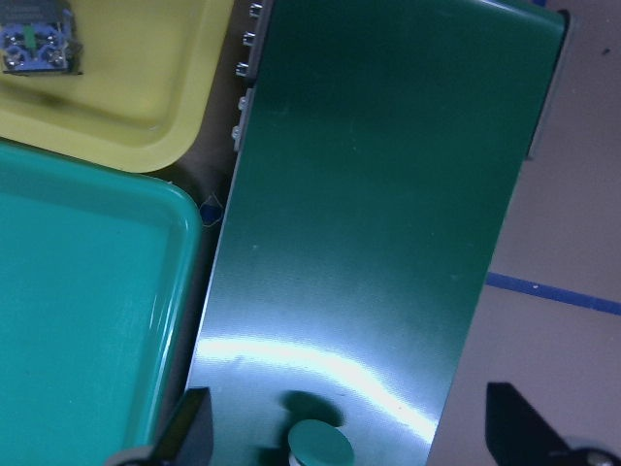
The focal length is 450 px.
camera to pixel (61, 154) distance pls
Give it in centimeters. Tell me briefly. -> I'd estimate 25.6 centimetres.
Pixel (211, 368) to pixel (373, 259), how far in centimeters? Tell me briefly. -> The distance is about 10.5 centimetres.
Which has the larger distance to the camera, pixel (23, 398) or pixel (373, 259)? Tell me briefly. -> Pixel (23, 398) lies farther out.
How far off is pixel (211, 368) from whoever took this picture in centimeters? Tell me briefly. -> It's about 24.2 centimetres away.
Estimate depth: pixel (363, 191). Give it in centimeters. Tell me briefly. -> Pixel (363, 191) sits about 23.6 centimetres away.
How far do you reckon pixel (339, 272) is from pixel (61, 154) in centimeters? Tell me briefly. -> Close to 17.0 centimetres.
